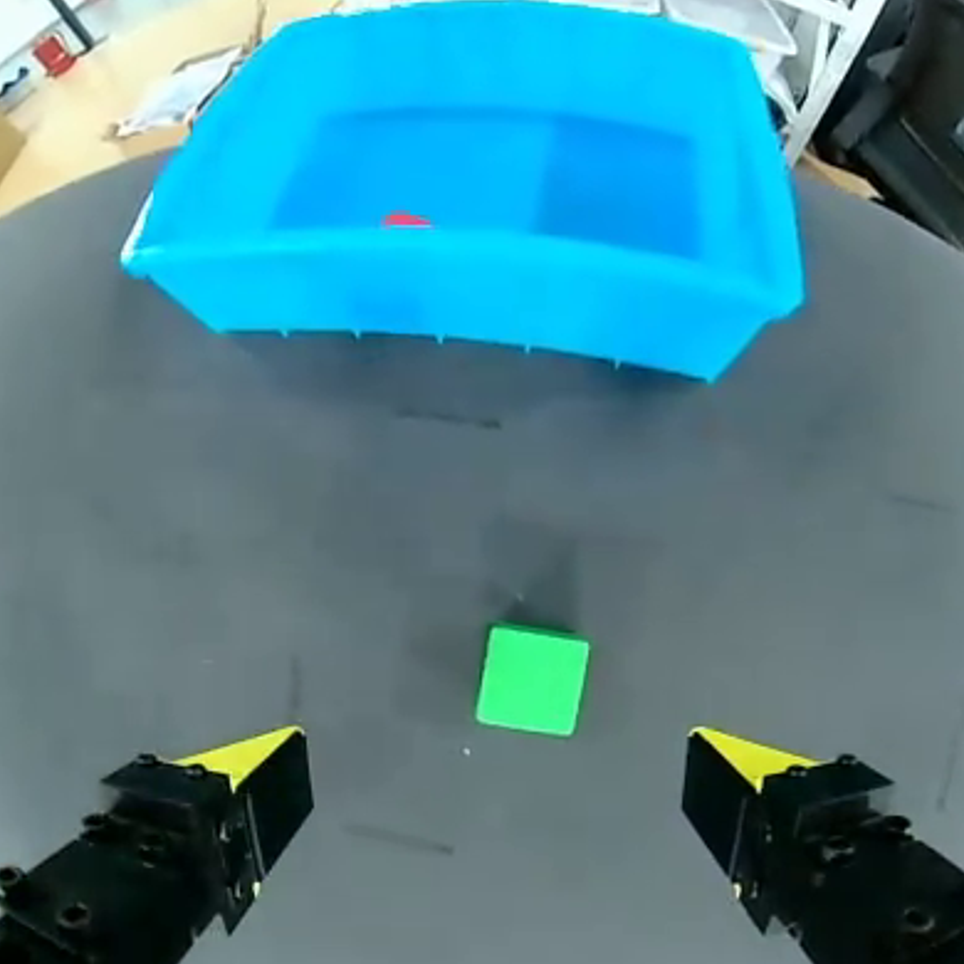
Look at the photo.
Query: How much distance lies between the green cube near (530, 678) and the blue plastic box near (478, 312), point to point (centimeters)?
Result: 12.0 cm
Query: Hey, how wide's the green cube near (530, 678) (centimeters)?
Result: 3.0 cm
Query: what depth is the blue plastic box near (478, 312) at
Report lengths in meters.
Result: 0.164 m
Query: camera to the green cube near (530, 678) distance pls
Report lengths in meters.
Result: 0.150 m
